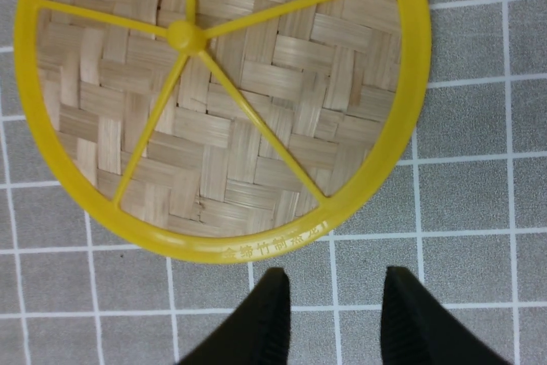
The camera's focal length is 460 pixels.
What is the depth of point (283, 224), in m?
0.236
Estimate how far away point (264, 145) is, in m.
0.224
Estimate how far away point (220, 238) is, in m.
0.239
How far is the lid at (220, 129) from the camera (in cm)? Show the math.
Real span: about 20.2 cm
Endpoints: (31, 129), (412, 129)
Span in the image = 412 - 31 = 381 px
Distance = focal length * real span / span in the image = 460 * 20.2 / 381 = 24.4 cm
